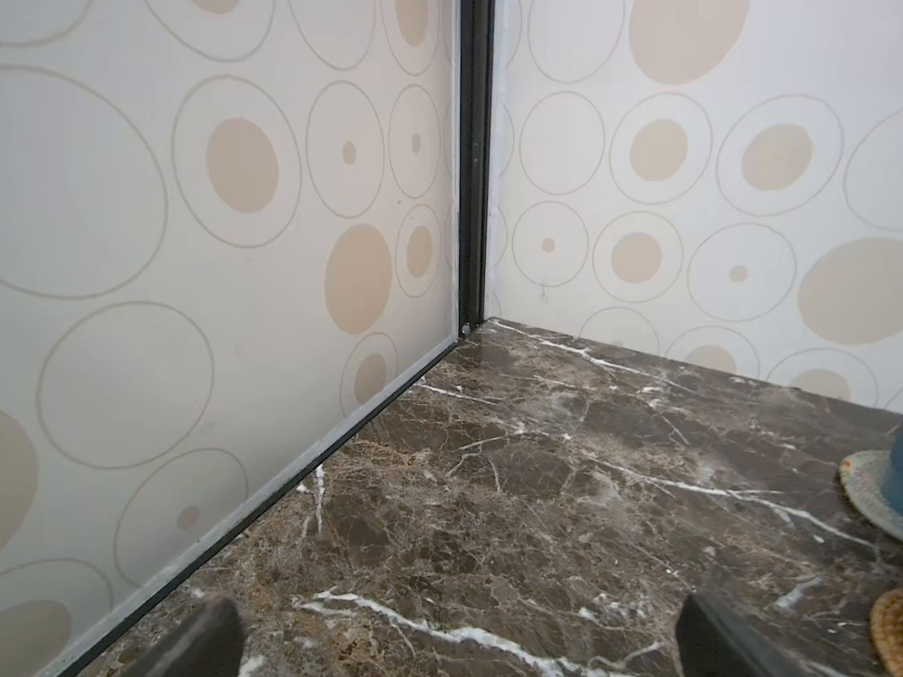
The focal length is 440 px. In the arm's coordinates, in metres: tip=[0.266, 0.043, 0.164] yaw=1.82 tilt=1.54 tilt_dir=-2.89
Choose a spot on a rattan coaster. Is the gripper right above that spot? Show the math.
Rattan coaster: pixel (902, 654)
Spot straight below the gripper: below the image
Gap right in the image ≈ 0.252 m
Gap up in the image ≈ 0.085 m
Image right, in the arm's axes = (cos(yaw), sin(yaw)) = (cos(1.82), sin(1.82)) = (-0.247, 0.969)
Image up, in the arm's axes = (-sin(yaw), cos(yaw)) = (-0.969, -0.247)
Move = gap right × image right + gap up × image up = 0.252 × (-0.247, 0.969) + 0.085 × (-0.969, -0.247) = (-0.145, 0.223) m
Target = tip + move = (0.266, 0.043) + (-0.145, 0.223) = (0.121, 0.266) m
Distance to move = √((-0.145)² + 0.223²) = 0.266 m
Lined up (within 0.02 m)? 0.266 ≥ 0.02, so no
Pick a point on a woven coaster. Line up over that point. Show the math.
Woven coaster: pixel (865, 487)
Spot straight below the gripper: below the image
Gap right in the image ≈ 0.329 m
Gap up in the image ≈ 0.205 m
Image right, in the arm's axes = (cos(yaw), sin(yaw)) = (cos(1.82), sin(1.82)) = (-0.247, 0.969)
Image up, in the arm's axes = (-sin(yaw), cos(yaw)) = (-0.969, -0.247)
Move = gap right × image right + gap up × image up = 0.329 × (-0.247, 0.969) + 0.205 × (-0.969, -0.247) = (-0.280, 0.268) m
Target = tip + move = (0.266, 0.043) + (-0.280, 0.268) = (-0.014, 0.311) m
Distance to move = √((-0.280)² + 0.268²) = 0.388 m
Lined up already (within 0.02 m)? 0.388 ≥ 0.02, so no
